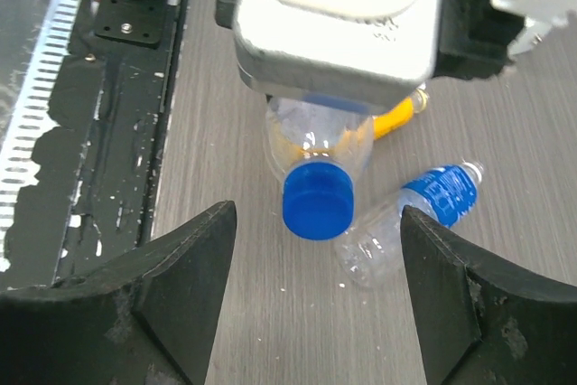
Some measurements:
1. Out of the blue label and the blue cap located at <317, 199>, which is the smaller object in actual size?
The blue cap
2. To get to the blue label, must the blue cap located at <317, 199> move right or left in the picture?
Right
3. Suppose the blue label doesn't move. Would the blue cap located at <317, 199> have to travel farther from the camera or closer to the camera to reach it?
Farther
